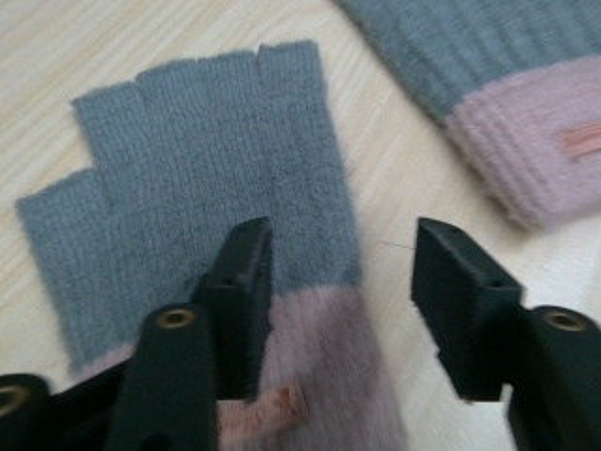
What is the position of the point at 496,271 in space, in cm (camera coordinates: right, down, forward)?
(3.6, 0.8, 7.4)

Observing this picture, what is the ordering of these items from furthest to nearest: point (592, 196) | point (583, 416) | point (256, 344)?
point (592, 196) → point (256, 344) → point (583, 416)

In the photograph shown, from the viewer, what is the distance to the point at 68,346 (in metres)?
0.129

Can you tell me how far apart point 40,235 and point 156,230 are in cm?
4.1

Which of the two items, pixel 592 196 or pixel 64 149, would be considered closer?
pixel 592 196

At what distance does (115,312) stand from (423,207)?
11.0cm

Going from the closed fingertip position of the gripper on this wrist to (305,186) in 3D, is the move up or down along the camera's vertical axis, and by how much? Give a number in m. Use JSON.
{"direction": "up", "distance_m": 0.021}

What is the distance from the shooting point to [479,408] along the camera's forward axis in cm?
12.2

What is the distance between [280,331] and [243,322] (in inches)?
2.36

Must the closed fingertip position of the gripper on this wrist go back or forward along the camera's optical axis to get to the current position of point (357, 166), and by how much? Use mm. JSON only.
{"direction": "forward", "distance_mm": 37}

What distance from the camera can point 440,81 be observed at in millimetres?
153

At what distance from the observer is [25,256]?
0.139m

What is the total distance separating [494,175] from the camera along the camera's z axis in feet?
0.447

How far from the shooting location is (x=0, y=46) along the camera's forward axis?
0.172 meters

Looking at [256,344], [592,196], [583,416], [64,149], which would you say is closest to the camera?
[583,416]

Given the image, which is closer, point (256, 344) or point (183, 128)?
point (256, 344)

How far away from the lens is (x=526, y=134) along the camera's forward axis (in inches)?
5.28

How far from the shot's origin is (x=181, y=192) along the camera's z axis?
0.146m

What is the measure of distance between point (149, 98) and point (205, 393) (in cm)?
13.7

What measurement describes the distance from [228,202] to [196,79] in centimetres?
5.6

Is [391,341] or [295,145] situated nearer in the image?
[391,341]

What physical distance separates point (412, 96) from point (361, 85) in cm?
2.1

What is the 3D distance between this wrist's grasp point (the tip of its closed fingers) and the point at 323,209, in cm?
3.4

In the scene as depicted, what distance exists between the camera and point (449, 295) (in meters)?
0.081

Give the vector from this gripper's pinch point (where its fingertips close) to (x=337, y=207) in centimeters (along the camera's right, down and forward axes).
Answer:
(0.1, -1.4, 3.1)

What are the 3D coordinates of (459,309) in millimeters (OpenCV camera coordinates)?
(30, 16, 77)

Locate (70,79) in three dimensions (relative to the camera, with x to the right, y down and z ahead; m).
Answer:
(-0.093, -0.059, 0.165)
